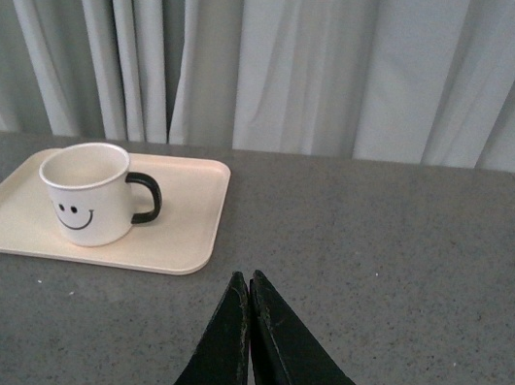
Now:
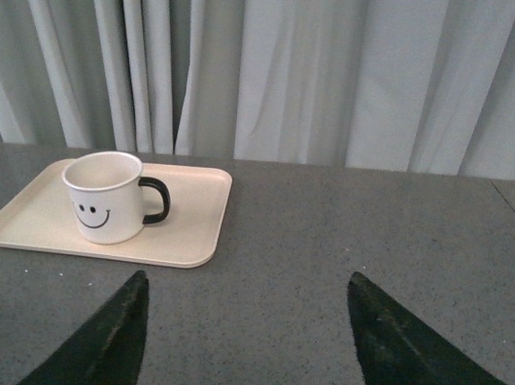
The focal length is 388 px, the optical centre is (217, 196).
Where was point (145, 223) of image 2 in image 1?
[134, 222]
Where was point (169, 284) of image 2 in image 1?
[160, 293]
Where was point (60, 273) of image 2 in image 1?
[39, 280]
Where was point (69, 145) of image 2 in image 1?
[55, 133]
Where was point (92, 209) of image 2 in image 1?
[74, 210]
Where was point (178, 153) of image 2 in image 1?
[172, 142]
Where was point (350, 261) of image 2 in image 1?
[361, 267]
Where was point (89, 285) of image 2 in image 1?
[71, 294]
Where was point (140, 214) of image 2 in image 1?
[128, 213]
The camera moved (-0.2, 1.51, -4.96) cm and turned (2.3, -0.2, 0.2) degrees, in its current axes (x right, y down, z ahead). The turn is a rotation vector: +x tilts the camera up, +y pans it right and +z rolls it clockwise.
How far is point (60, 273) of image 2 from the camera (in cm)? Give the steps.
In image 1: (39, 280)
Lens distortion: small
Corrected for the turn = (39, 280) rotated by (-2.3, 0.2, -0.2) degrees = (39, 297)
Parallax in y = 297 − 273 = 24 px
Pixels from centre = 297 − 196 = 101 px
Depth = (focal length × move down − pixels from centre × move ahead) / parallax = (388 × 1.51 − 101 × (-4.96)) / 24 = (585.88 − (-500.96)) / 24 = 1086.84 / 24 = 45.3 cm
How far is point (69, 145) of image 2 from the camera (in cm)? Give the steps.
In image 1: (55, 133)
Lens distortion: small
Corrected for the turn = (55, 133) rotated by (-2.3, 0.2, -0.2) degrees = (57, 150)
Parallax in x = 57 − 69 = -12 px
Pixels from centre = 57 − 217 = -160 px
Depth = (focal length × move right − pixels from centre × move ahead) / parallax = (388 × (-0.2) − (-160) × (-4.96)) / (-12) = (-77.6 − 793.6) / (-12) = -871.2 / (-12) = 72.6 cm
